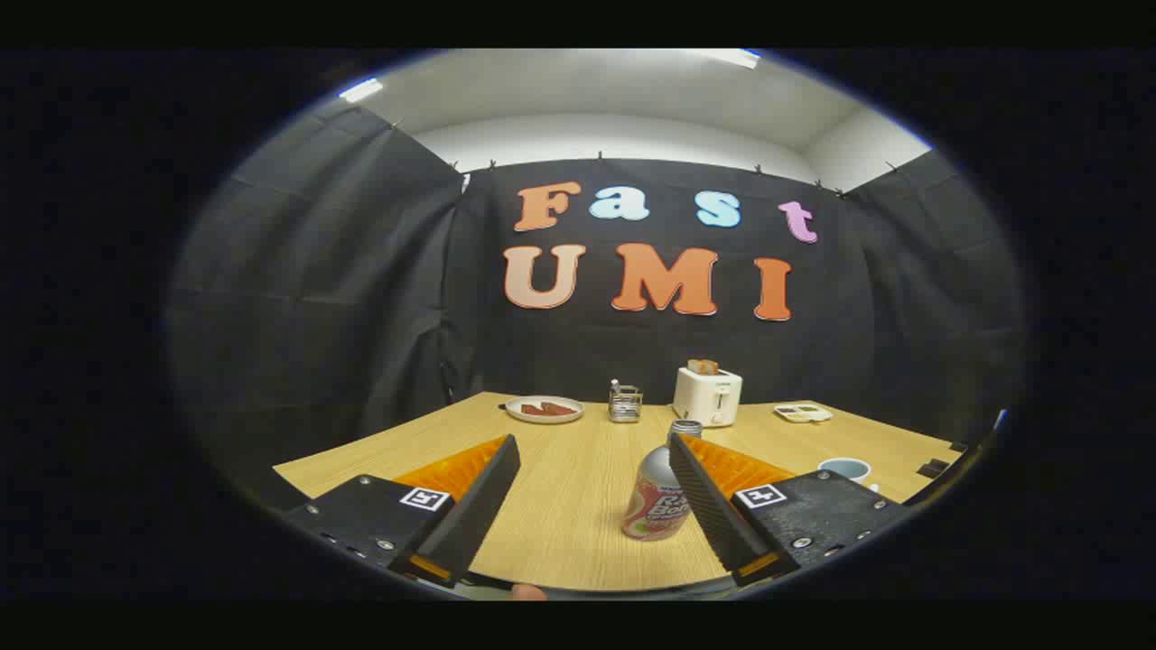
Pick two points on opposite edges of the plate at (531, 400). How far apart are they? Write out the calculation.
Actual span ≈ 20.5 cm
Opposite edges: (505, 409), (583, 409)
Span in the image = 583 - 505 = 78 px
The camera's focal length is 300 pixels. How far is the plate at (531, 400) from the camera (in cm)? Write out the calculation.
Depth = focal length * actual span / span in the image = 300 * 20.5 / 78 = 78.8 cm
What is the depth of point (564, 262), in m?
0.919
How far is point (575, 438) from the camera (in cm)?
56.7
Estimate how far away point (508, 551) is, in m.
0.206
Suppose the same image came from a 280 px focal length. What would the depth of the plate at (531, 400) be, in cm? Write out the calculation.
Depth = focal length * actual span / span in the image = 280 * 20.5 / 78 = 73.6 cm
